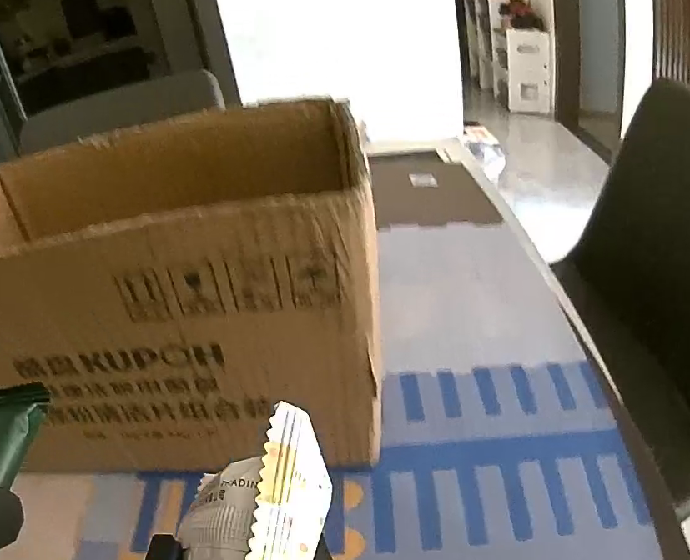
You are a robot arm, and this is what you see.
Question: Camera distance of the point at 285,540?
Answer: It's roughly 8.7 centimeters from the lens.

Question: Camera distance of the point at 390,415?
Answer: It's roughly 28.2 centimeters from the lens.

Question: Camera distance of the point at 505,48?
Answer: It's roughly 317.0 centimeters from the lens.

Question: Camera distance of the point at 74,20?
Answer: It's roughly 299.1 centimeters from the lens.

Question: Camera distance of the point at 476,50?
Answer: It's roughly 374.4 centimeters from the lens.

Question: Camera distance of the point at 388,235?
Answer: It's roughly 45.3 centimeters from the lens.

